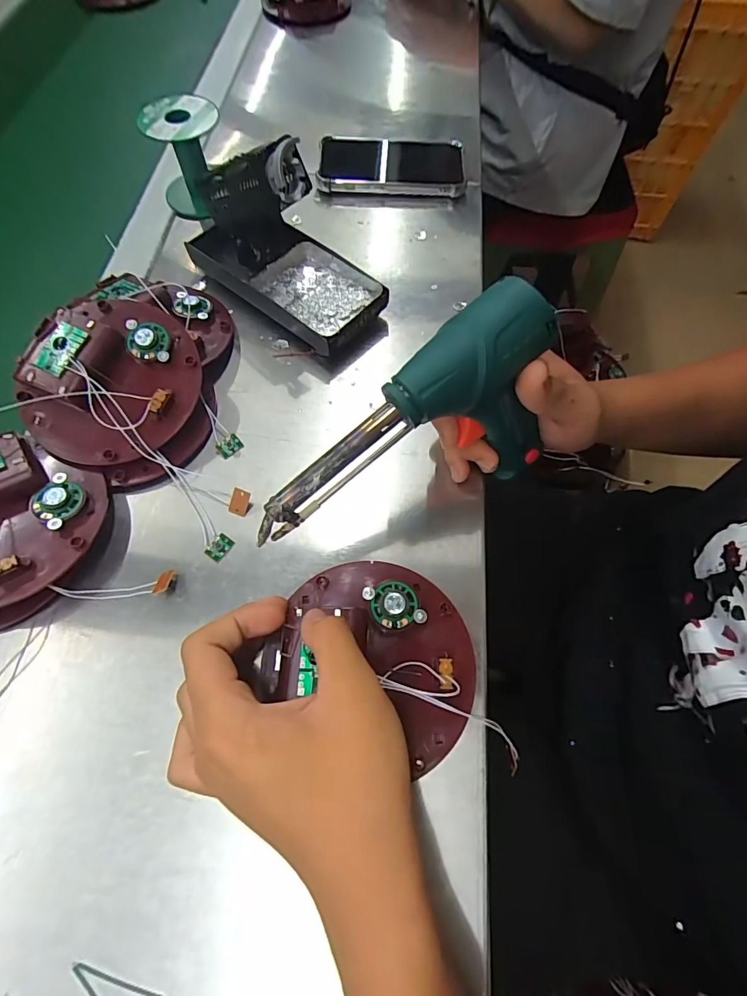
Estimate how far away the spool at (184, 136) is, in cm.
41.0
